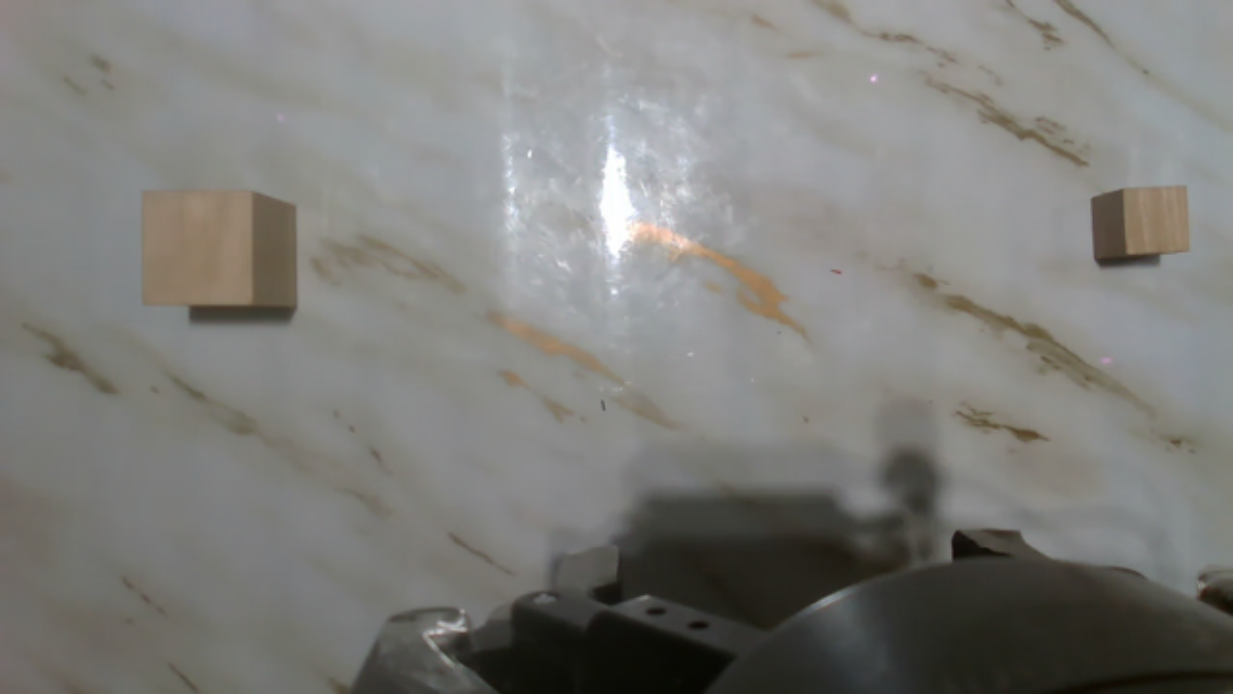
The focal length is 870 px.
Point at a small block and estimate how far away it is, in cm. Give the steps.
Location: (216, 232)
Endpoints: (219, 191), (219, 305)
Size in the image = 305 - 191 = 114 px
Real size ~ 4.9 cm
Distance = focal length * real size / size in the image = 870 * 4.9 / 114 = 37.4 cm
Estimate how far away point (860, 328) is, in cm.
42.7
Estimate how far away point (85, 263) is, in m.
0.428
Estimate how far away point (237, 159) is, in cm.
42.6
